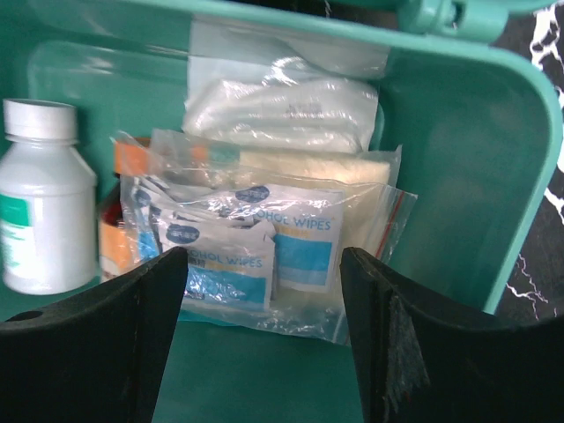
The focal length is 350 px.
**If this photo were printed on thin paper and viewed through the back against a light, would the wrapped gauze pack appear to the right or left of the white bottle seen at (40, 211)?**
left

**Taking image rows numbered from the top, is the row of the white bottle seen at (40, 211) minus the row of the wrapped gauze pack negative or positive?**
positive

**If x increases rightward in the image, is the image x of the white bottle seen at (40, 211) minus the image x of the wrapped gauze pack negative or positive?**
negative

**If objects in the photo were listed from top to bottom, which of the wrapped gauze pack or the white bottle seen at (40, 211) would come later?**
the white bottle

